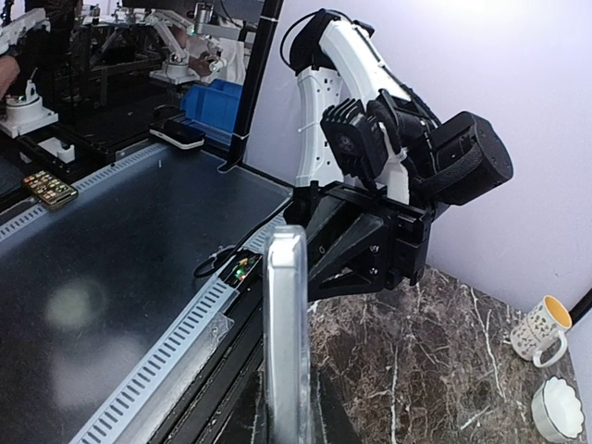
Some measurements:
**Question:** How do point (x=87, y=46) and point (x=413, y=412) compare, which is closer to the camera?
**Answer:** point (x=413, y=412)

**Question:** How do point (x=133, y=88) and point (x=82, y=125) compare, which is closer to the camera?
**Answer:** point (x=82, y=125)

**Question:** How do point (x=460, y=319) and point (x=35, y=258) compare, which is closer to the camera?
**Answer:** point (x=35, y=258)

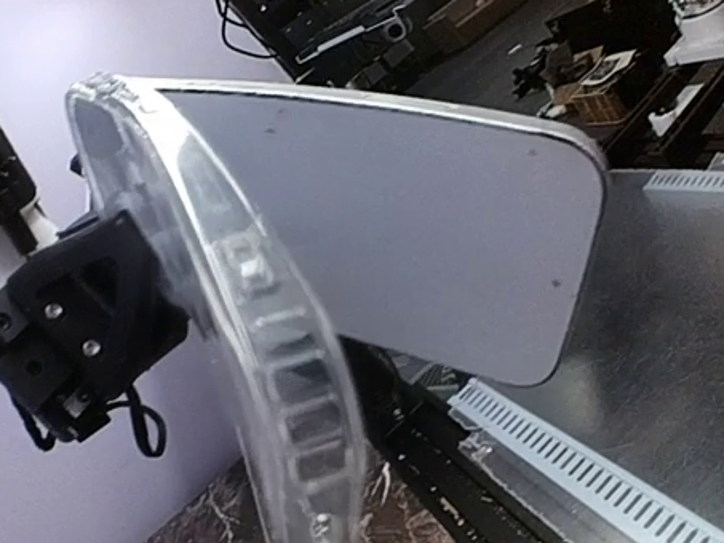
**Question:** How do point (x=553, y=83) and point (x=603, y=106) compare, which is closer to the camera?
**Answer:** point (x=603, y=106)

**Question:** How do point (x=485, y=270) and point (x=657, y=66) compare, which is closer to the camera?
**Answer:** point (x=485, y=270)

**Question:** How do point (x=580, y=50) and point (x=214, y=468) compare, which is closer to the camera?
**Answer:** point (x=214, y=468)

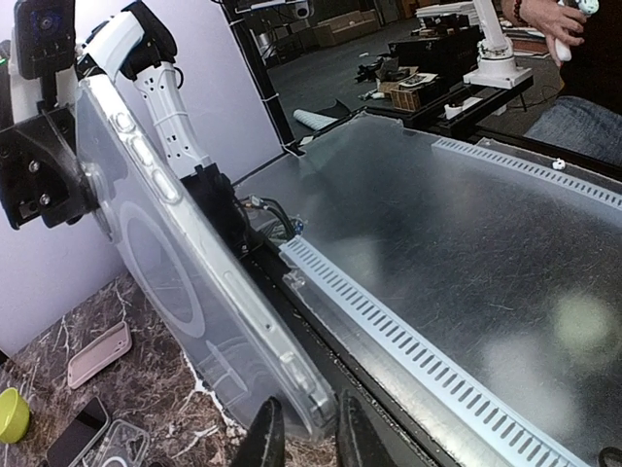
**Question:** How do point (x=438, y=181) and point (x=453, y=358) compare, which is closer to the camera?
**Answer:** point (x=453, y=358)

**Question:** How do point (x=408, y=325) and point (x=487, y=79) compare, which is closer to the camera?
**Answer:** point (x=408, y=325)

**Question:** How do point (x=394, y=100) and point (x=200, y=155) compare, which is closer to the camera?
**Answer:** point (x=200, y=155)

